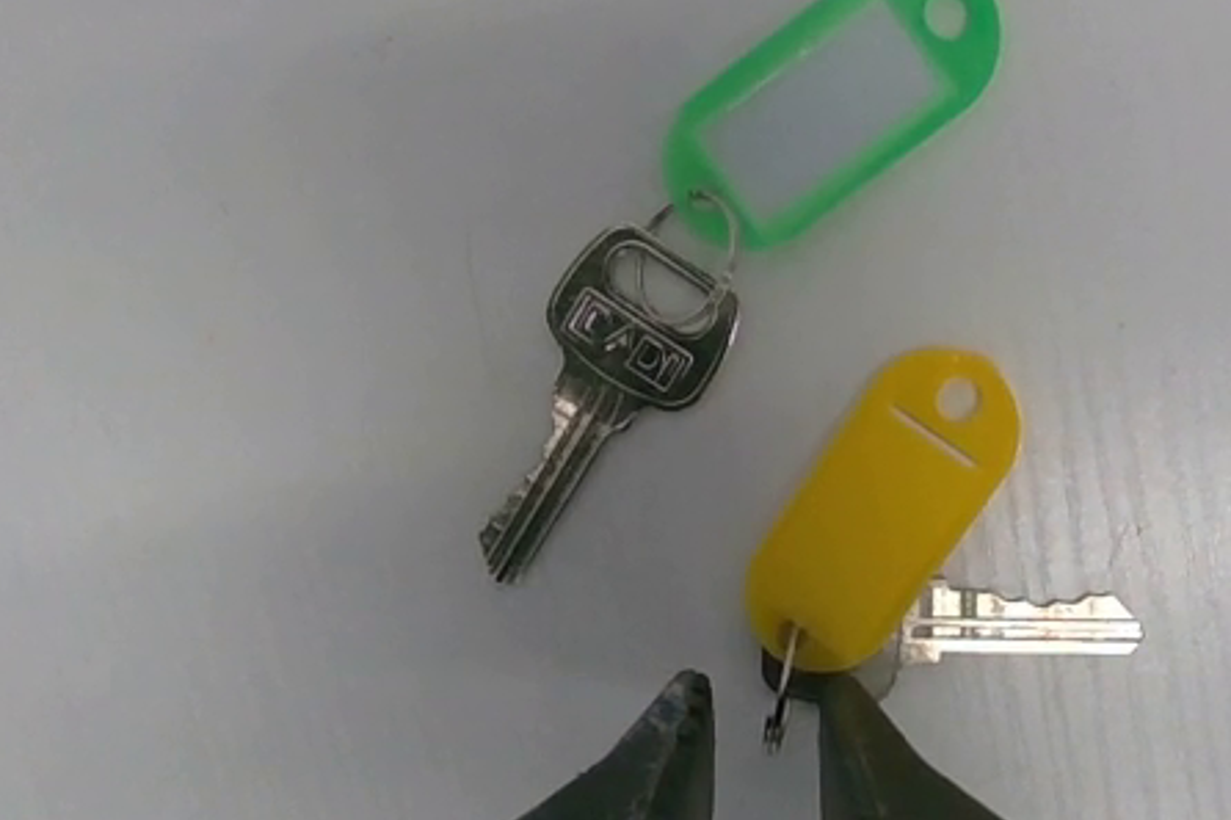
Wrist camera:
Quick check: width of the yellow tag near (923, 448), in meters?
Best guess: 0.02 meters.

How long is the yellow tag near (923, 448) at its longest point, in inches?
Roughly 2 inches at its longest.

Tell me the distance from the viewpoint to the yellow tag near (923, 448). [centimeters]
About 15 centimeters.

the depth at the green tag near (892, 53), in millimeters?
Around 140 millimeters.

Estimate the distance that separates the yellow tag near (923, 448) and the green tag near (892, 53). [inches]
About 2 inches apart.

